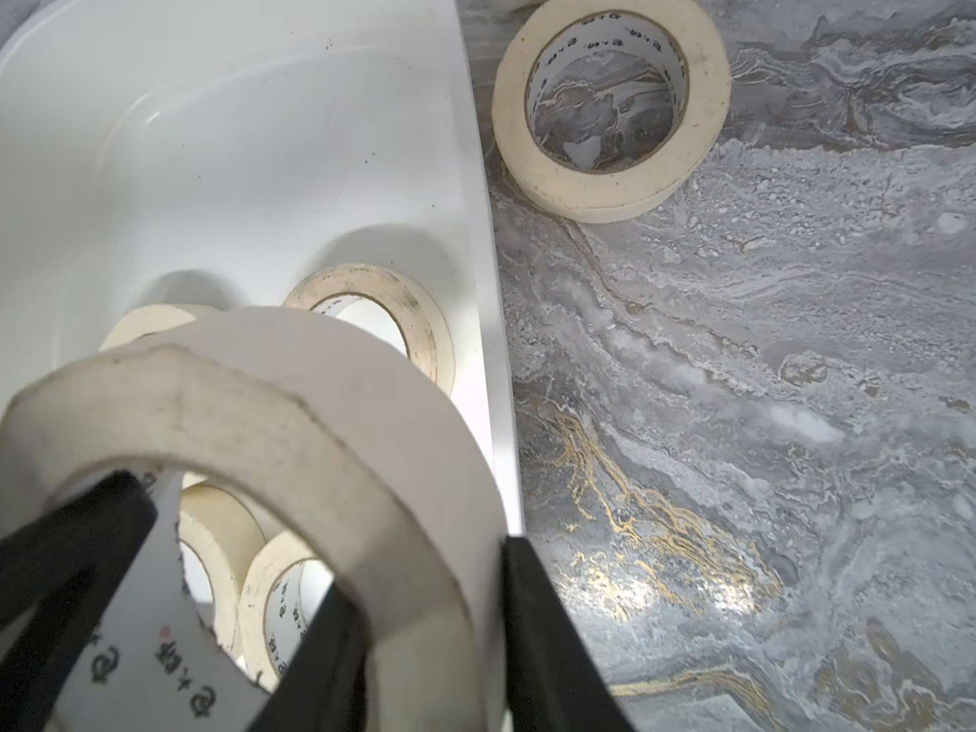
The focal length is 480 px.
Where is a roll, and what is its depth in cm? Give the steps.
Location: (619, 12)
Endpoints: (518, 33), (698, 163)
Size in pixels = sqrt((698 - 518)^2 + (163 - 33)^2) = 222 px
Physical size: about 11.7 cm
Depth = focal length * physical size / size in pixels = 480 * 11.7 / 222 = 25.3 cm
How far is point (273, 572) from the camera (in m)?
0.29
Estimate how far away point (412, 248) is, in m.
0.31
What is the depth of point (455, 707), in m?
0.07
